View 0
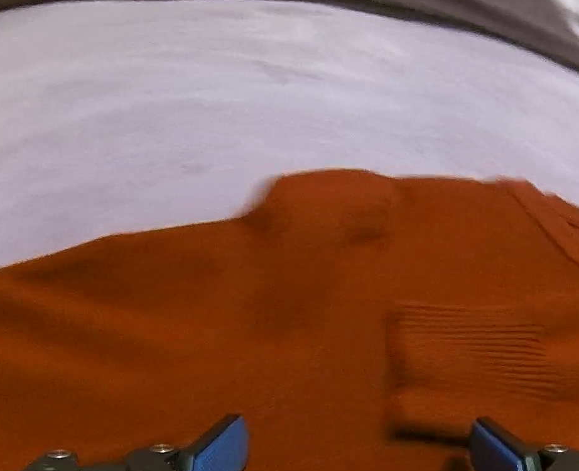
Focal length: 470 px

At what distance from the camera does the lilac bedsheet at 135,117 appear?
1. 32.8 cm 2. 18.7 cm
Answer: 1.
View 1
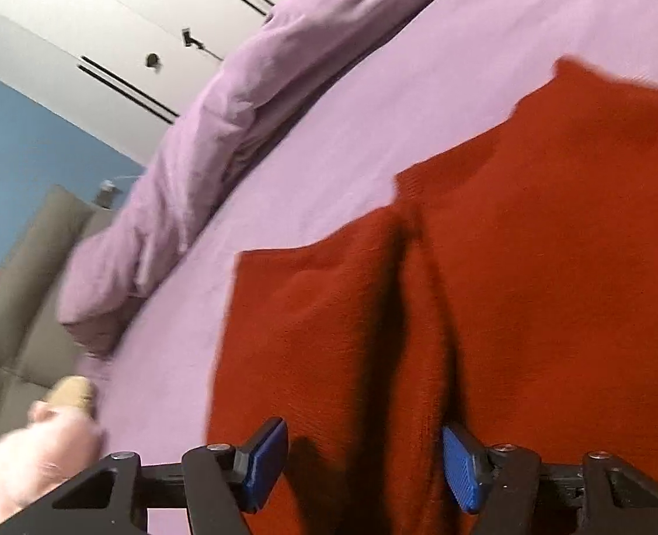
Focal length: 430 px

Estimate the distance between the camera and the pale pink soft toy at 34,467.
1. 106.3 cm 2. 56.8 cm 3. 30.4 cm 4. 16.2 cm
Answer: 2.
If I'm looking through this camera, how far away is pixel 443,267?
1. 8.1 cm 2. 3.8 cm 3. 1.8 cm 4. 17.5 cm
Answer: 4.
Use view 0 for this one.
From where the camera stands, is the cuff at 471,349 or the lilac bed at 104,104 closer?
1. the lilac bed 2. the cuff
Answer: 2.
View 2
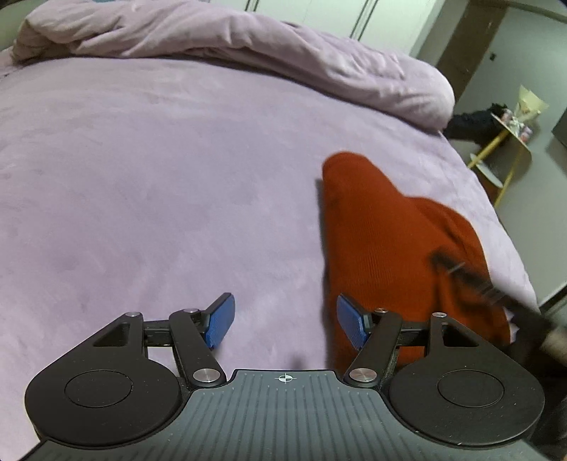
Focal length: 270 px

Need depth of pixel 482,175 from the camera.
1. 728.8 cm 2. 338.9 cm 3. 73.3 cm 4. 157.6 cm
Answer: 4.
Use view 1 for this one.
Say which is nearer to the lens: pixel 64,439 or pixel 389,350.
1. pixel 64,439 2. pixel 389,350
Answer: 2.
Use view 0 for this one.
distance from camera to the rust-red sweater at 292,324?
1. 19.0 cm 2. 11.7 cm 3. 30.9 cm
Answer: 1.
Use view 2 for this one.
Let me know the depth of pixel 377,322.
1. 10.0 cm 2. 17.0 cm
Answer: 1.
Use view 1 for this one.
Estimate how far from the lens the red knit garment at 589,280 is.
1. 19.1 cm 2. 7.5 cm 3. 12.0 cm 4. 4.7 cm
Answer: 3.
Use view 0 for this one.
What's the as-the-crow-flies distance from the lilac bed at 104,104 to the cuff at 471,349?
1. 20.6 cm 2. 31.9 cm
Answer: 2.
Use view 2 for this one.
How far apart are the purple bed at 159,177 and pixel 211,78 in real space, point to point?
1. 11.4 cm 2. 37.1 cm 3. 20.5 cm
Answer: 2.
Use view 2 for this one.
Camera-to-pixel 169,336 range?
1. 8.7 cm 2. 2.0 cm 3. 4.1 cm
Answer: 1.
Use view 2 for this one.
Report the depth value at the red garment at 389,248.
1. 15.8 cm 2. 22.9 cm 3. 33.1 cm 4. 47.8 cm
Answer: 2.
